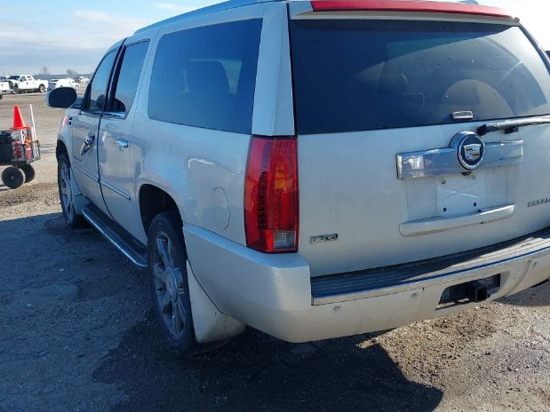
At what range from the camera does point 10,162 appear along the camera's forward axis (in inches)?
358

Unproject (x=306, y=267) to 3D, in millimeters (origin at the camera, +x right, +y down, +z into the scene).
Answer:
(139, 275, 2621)

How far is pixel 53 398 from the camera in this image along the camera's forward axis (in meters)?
3.38

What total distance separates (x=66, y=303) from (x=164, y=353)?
50.2 inches

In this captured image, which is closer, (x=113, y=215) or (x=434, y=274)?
(x=434, y=274)

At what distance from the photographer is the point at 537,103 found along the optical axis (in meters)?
3.31

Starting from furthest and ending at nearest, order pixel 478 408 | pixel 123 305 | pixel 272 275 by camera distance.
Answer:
pixel 123 305, pixel 478 408, pixel 272 275

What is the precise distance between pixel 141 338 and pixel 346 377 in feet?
4.77

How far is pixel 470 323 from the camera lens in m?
4.10

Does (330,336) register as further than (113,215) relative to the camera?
No

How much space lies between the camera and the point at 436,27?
307 centimetres

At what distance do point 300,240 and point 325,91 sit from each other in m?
0.70

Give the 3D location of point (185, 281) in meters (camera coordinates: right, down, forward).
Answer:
(-0.52, 0.44, 3.44)

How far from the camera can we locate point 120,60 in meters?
4.90

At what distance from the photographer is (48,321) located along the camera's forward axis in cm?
436

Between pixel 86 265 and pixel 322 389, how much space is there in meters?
3.01

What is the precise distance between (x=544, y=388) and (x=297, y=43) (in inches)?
92.1

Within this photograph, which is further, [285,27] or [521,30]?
[521,30]

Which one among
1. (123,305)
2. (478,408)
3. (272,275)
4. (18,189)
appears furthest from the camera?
(18,189)

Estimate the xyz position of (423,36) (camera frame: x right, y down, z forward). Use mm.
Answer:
(775, -884, 3029)

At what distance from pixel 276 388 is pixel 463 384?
1.07m

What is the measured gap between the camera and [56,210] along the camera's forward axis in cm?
776

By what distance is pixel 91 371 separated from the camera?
144 inches
